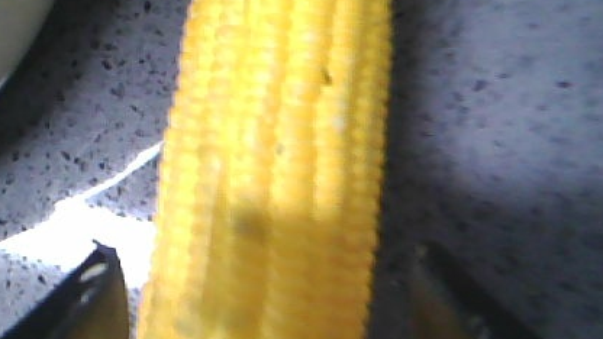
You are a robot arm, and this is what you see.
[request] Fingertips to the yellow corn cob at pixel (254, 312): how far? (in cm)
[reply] 1.7 cm.
